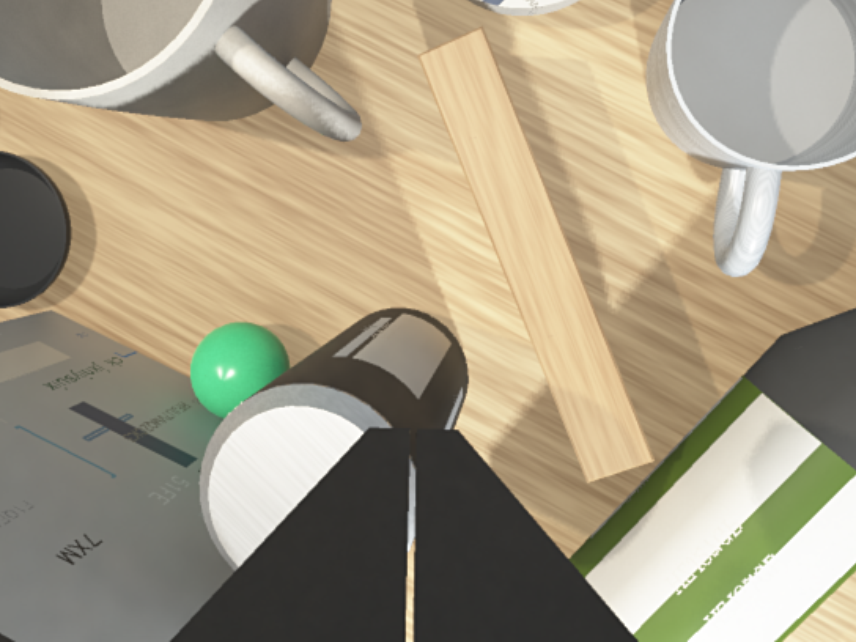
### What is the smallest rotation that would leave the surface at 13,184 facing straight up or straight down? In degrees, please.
0

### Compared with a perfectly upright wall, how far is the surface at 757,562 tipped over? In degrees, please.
85

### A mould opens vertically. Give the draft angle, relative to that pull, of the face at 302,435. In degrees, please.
90

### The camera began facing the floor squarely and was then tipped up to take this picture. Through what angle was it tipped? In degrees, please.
12

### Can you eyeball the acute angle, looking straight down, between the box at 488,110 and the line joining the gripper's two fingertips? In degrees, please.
67

